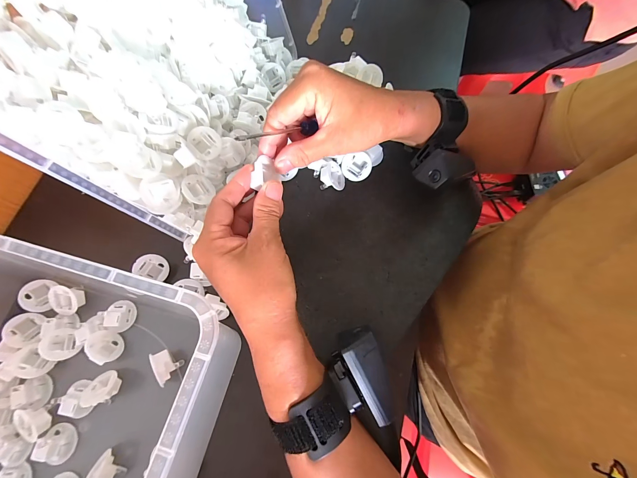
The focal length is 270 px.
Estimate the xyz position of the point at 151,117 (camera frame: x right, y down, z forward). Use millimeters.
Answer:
(-156, -113, 255)

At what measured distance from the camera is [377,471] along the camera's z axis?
7.75 inches

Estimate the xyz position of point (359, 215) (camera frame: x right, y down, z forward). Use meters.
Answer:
(0.046, -0.027, 0.307)

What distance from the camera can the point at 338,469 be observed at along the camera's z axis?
0.176 metres

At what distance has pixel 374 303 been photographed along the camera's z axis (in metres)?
0.277

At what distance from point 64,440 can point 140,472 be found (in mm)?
78

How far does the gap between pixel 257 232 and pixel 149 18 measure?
233mm

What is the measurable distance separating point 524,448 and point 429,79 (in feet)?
1.864

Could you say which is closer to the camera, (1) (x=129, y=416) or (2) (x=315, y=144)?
(2) (x=315, y=144)

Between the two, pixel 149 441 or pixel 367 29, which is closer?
pixel 149 441

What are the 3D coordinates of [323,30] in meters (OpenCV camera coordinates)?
(0.007, -0.316, 0.413)

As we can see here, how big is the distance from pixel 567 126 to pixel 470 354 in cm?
24.5

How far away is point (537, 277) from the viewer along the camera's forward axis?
223 mm

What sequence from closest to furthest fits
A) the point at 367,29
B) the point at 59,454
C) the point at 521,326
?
the point at 521,326 < the point at 59,454 < the point at 367,29

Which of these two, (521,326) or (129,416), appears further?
(129,416)

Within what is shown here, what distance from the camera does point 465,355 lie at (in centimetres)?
27.2

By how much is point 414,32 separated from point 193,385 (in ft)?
1.805

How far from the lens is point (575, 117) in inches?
10.20

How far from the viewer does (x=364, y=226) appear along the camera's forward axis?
0.993ft

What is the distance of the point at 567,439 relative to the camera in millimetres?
163

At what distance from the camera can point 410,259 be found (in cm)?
28.8

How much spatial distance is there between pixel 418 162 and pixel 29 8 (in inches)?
14.08

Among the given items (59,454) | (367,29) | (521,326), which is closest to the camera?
(521,326)
